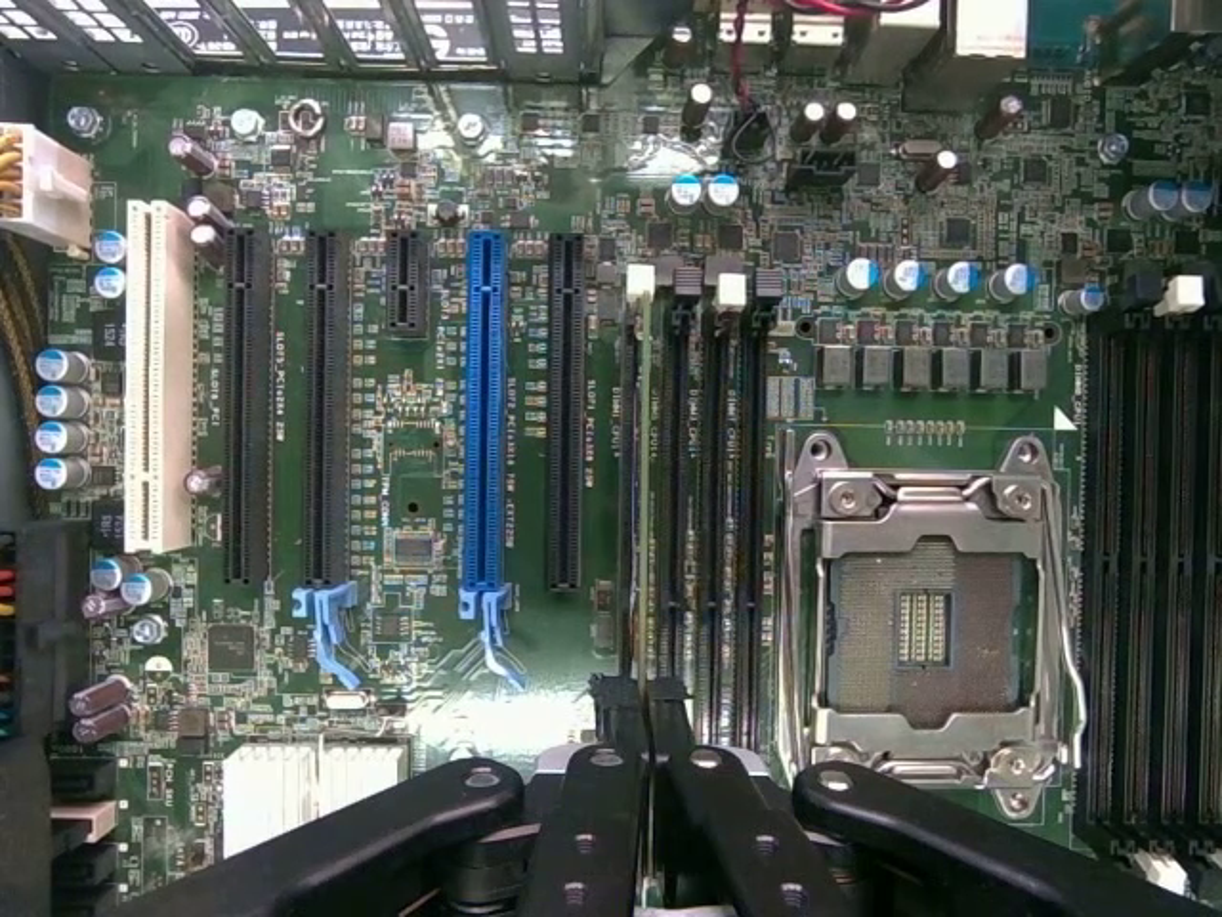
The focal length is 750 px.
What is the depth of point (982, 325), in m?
0.200
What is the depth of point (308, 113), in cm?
19.5
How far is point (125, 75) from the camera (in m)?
0.194
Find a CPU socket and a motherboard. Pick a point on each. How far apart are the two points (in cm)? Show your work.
CPU socket: pixel (927, 669), depth ≈ 19.8 cm
Motherboard: pixel (485, 400), depth ≈ 19.1 cm
Offset in the image plane ≈ 13.5 cm
Depth offset = 19.8 − 19.1 = 0.7 cm
Straight-line distance = √(offset in the image plane² + depth offset²) = √(13.5² + 0.7²) = 13.5 cm
